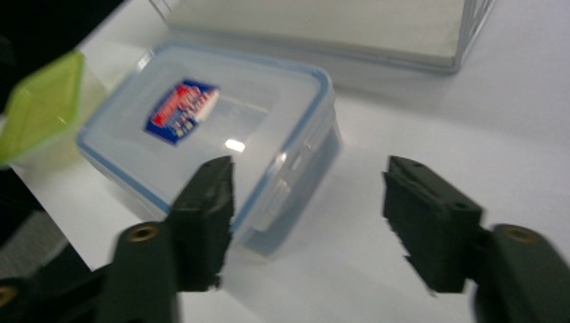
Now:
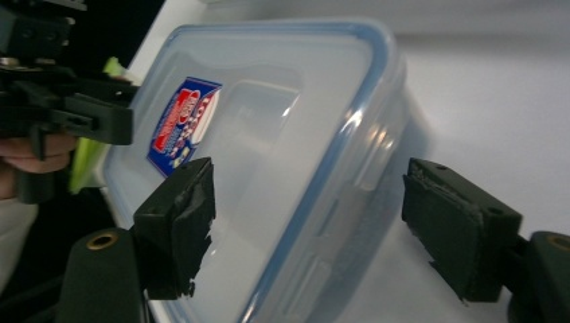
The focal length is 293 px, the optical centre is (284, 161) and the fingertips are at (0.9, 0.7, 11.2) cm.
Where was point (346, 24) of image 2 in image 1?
[308, 68]
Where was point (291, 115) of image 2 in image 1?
[268, 114]
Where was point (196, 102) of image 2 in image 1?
[197, 96]
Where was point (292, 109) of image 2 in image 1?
[269, 111]
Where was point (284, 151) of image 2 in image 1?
[261, 137]
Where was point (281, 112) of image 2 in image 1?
[261, 112]
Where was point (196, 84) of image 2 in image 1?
[195, 83]
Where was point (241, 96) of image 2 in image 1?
[235, 97]
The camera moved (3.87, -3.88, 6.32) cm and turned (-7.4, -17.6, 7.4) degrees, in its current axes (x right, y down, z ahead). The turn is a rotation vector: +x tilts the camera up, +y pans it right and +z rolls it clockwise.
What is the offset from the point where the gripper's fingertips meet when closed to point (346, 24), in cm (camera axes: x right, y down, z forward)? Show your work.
Same point in image 1: (308, 68)
Lens distortion: small
Corrected for the turn = (308, 68) rotated by (7.4, 17.6, -7.4) degrees = (391, 7)
Shift in x = 391 - 346 = 45 px
Pixels from centre = 391 - 284 = 107 px
Depth = (focal length * move right - pixels from centre * move ahead) / shift = (293 * 3.87 - 107 * 6.32) / 45 = (1133.91 - 676.24) / 45 = 457.67 / 45 = 10.2 cm
Right of the camera = (x - centre x) * depth / focal length = (346 - 284) * 10.2 / 293 = 2.2 cm
Down from the camera = (y - centre y) * depth / focal length = (24 - 161) * 10.2 / 293 = -4.8 cm
Offset = (right, down, depth) - fingertips = (2.2, -4.8, 10.2) - (0.9, 0.7, 11.2) = (1.3, -5.5, -1.0) cm
Between the fingers? no
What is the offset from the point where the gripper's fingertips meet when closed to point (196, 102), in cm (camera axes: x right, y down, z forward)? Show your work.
Same point in image 1: (197, 96)
Lens distortion: small
Corrected for the turn = (197, 96) rotated by (7.4, 17.6, -7.4) degrees = (278, 65)
Shift in x = 278 - 196 = 82 px
Pixels from centre = 278 - 284 = -6 px
Depth = (focal length * move right - pixels from centre * move ahead) / shift = (293 * 3.87 - (-6) * 6.32) / 82 = (1133.91 - (-37.92)) / 82 = 1171.83 / 82 = 14.3 cm
Right of the camera = (x - centre x) * depth / focal length = (196 - 284) * 14.3 / 293 = -4.3 cm
Down from the camera = (y - centre y) * depth / focal length = (102 - 161) * 14.3 / 293 = -2.9 cm
Offset = (right, down, depth) - fingertips = (-4.3, -2.9, 14.3) - (0.9, 0.7, 11.2) = (-5.2, -3.6, 3.1) cm
Between the fingers? no
